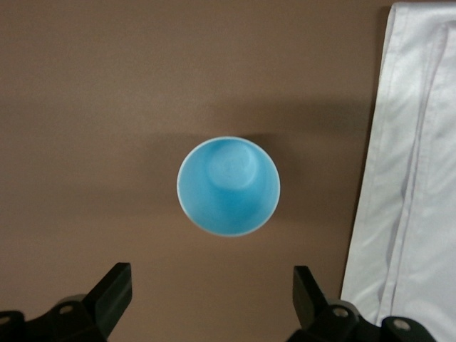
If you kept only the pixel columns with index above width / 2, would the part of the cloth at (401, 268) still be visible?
Yes.
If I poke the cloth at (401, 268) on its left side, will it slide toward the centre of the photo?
No.
